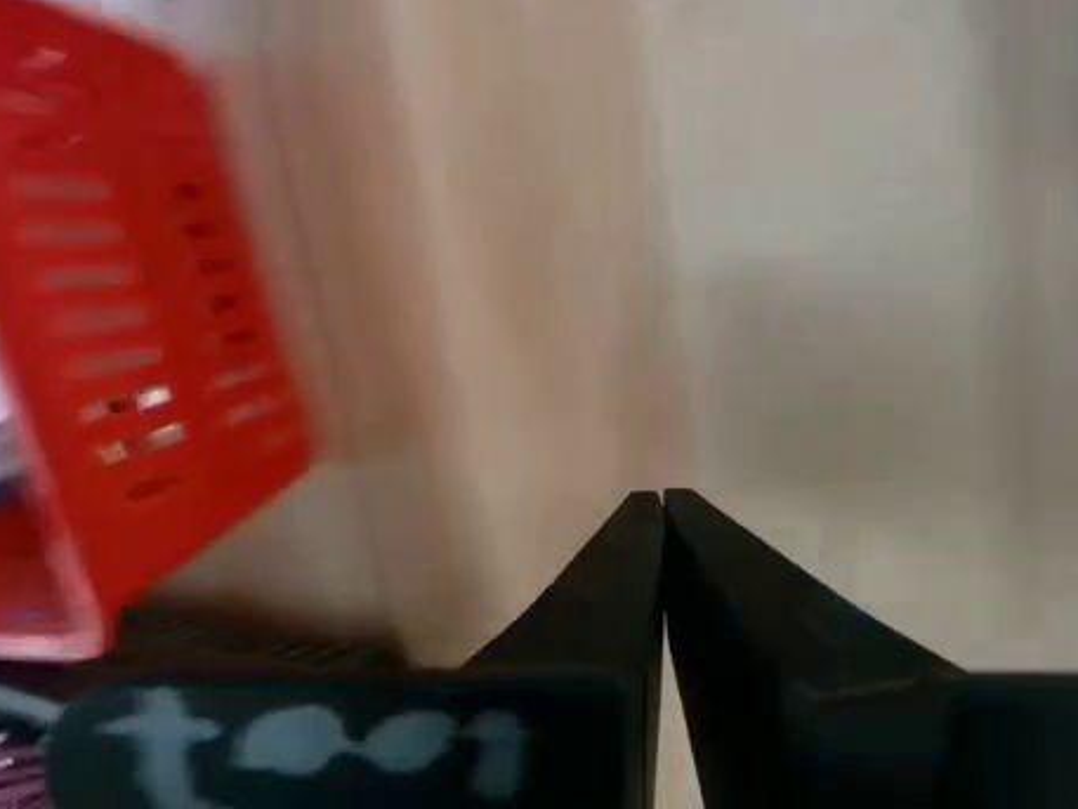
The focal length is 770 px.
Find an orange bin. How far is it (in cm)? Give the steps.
Pixel: (43, 116)
Edge pixels: (74, 17), (74, 656)
Apparent size = 656 - 17 = 639 px
True size: about 10.5 cm
Depth = focal length * true size / apparent size = 770 * 10.5 / 639 = 12.7 cm
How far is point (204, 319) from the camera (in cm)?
13.9
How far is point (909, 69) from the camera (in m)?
0.090
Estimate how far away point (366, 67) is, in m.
0.128
